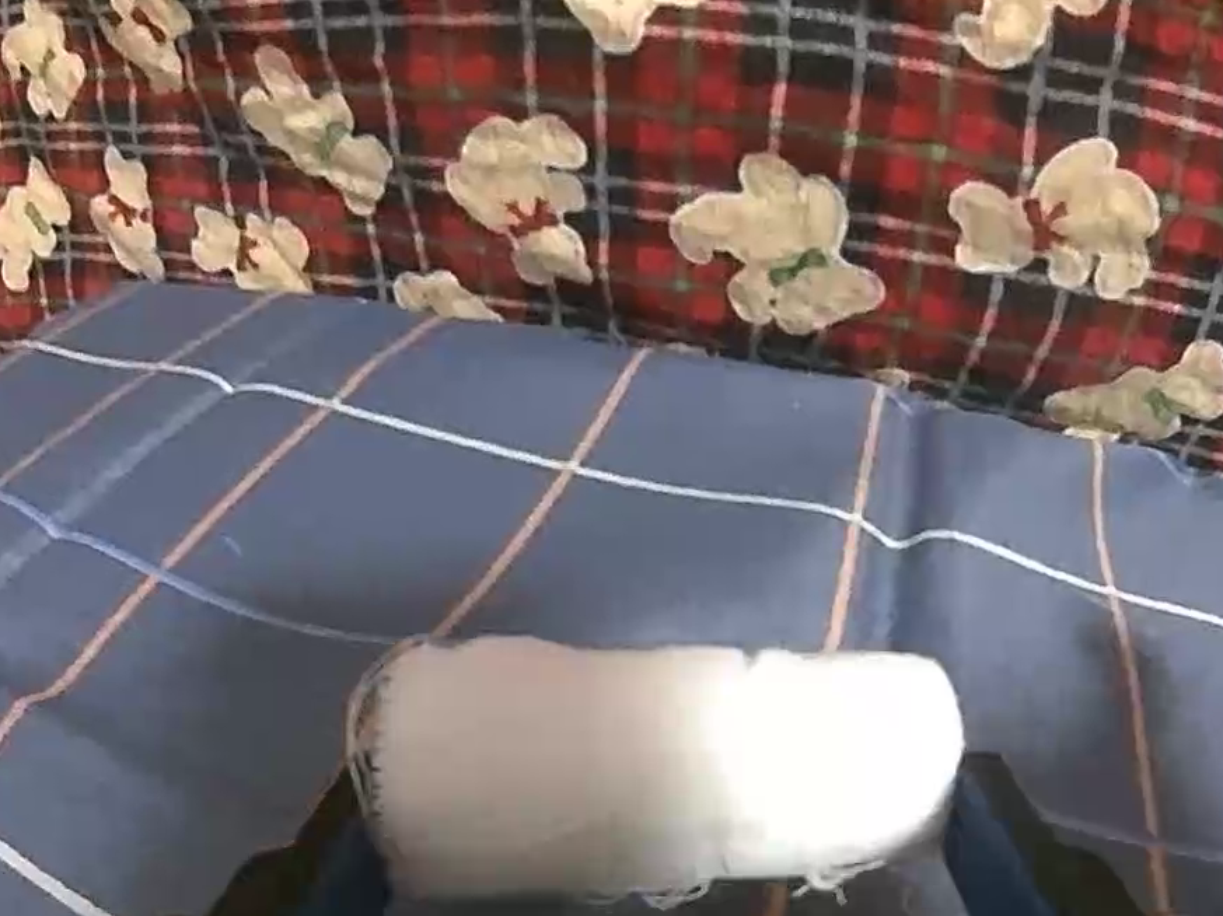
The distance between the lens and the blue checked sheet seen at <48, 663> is 6.9 in.
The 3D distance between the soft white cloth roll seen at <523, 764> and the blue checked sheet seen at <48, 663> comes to 6.3 in.
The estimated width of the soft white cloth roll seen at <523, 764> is 1.3 in.
